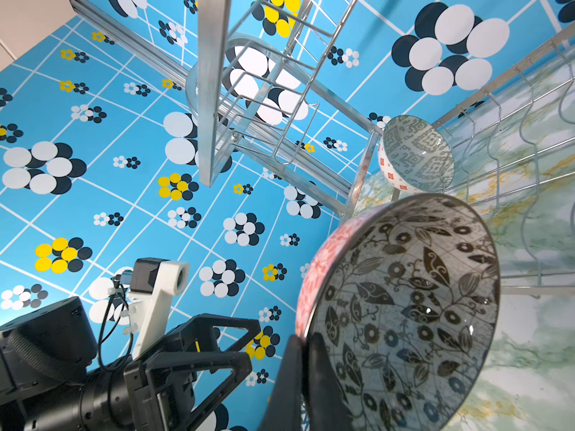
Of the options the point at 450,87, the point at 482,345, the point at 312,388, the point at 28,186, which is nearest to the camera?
the point at 312,388

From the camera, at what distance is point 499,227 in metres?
0.286

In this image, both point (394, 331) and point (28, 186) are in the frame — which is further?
point (28, 186)

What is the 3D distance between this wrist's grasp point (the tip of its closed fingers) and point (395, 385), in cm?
7.7

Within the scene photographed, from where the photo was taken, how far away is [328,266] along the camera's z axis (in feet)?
0.291

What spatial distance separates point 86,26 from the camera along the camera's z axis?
0.699 m

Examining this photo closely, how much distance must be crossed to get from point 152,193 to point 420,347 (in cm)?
70.5

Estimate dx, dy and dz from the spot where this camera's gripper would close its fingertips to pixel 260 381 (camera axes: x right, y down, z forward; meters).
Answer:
(-0.076, 0.368, 0.563)

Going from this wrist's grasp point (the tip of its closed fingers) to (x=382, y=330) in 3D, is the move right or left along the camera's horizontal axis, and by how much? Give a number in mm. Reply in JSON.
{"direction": "right", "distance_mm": 53}

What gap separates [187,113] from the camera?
74.4cm

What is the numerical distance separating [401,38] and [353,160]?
337 millimetres

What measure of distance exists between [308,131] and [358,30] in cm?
29.6

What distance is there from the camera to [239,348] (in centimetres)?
31.6

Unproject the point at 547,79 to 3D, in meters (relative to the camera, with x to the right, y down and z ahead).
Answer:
(0.367, -0.179, 0.323)

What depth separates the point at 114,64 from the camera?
70.4 cm

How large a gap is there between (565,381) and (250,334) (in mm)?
298

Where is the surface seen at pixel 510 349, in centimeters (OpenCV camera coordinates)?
(21.0, 11.8, 22.2)

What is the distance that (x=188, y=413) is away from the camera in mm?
65

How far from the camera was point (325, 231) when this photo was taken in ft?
2.654

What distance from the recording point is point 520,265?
246mm

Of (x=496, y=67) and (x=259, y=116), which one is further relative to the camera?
(x=259, y=116)

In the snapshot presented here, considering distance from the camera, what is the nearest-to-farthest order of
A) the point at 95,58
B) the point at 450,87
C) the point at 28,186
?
the point at 450,87 < the point at 28,186 < the point at 95,58

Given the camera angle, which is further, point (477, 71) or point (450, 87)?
point (450, 87)

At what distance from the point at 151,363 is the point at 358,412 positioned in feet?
0.555

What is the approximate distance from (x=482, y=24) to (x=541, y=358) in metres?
0.436

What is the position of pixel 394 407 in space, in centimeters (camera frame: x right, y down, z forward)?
(2.7, 4.5, 6.1)

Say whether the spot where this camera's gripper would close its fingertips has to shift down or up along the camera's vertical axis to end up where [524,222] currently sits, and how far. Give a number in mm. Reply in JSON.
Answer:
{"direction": "up", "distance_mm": 42}
